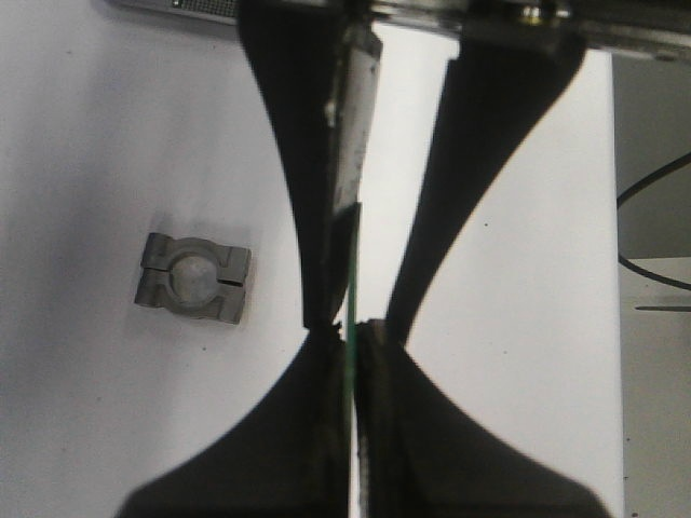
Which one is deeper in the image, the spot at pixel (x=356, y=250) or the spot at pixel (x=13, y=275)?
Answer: the spot at pixel (x=13, y=275)
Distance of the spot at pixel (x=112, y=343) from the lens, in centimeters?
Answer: 26.5 centimeters
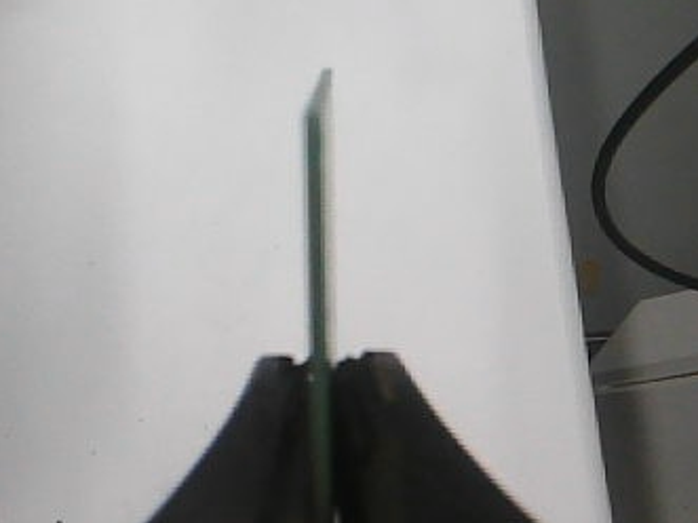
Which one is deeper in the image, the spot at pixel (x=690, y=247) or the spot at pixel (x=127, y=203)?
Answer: the spot at pixel (x=690, y=247)
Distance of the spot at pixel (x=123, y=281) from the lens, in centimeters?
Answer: 32.7 centimeters
